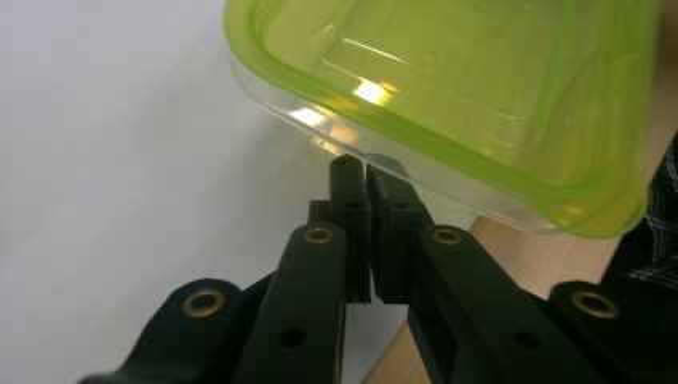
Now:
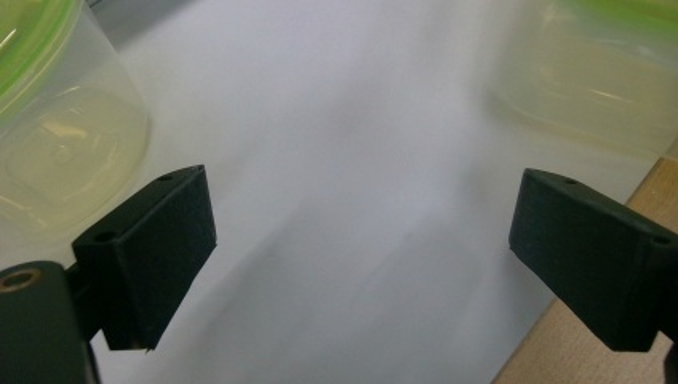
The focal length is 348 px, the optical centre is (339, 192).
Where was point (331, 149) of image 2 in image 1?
[155, 215]
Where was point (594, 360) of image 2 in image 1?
out of view
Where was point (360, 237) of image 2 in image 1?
hidden
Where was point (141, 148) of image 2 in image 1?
out of view
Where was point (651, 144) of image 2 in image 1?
[474, 213]
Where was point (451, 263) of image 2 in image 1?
hidden
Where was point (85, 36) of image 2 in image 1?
out of view
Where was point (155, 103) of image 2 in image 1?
out of view
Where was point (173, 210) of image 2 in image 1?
on the gripper
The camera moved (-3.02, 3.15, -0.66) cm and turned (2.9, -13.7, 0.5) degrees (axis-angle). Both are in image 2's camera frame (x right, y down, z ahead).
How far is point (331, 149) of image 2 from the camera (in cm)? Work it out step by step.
Same point in image 1: (155, 215)
Lens distortion: small
Corrected for the turn = (155, 215) rotated by (-2.9, 13.7, -0.5) degrees = (251, 231)
Disparity in y = 231 - 149 = 82 px
Pixels from centre = 231 - 192 = 39 px
Depth = (focal length * move down - pixels from centre * move ahead) / disparity = (348 * 3.15 - 39 * (-0.66)) / 82 = (1096.2 - (-25.74)) / 82 = 1121.94 / 82 = 13.7 cm
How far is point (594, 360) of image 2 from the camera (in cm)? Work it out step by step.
Same point in image 1: out of view, so can't triangulate
Estimated depth ≈ 9.9 cm
